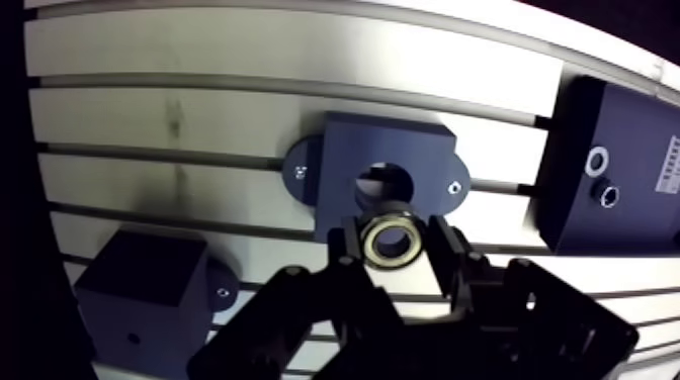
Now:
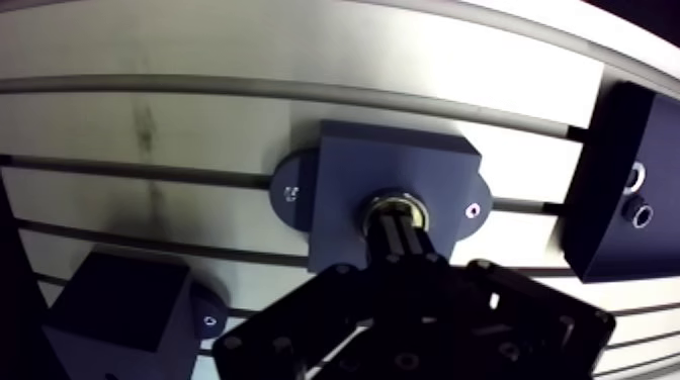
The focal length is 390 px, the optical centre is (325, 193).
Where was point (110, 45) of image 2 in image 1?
[148, 48]
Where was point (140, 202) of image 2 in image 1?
[166, 184]
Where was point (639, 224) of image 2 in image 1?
[606, 204]
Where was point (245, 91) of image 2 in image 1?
[261, 88]
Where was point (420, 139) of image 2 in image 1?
[404, 126]
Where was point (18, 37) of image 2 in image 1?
[62, 39]
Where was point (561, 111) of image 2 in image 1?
[526, 100]
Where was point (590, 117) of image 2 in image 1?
[553, 108]
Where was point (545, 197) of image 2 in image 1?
[519, 179]
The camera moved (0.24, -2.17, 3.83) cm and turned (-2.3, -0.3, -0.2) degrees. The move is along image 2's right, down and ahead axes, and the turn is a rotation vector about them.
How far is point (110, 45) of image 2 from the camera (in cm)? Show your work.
In image 1: (148, 48)
Lens distortion: too large to triangulate
Depth by eye: about 16.3 cm
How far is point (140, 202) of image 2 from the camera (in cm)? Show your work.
In image 1: (166, 184)
Lens distortion: too large to triangulate
Depth by eye: about 20.7 cm
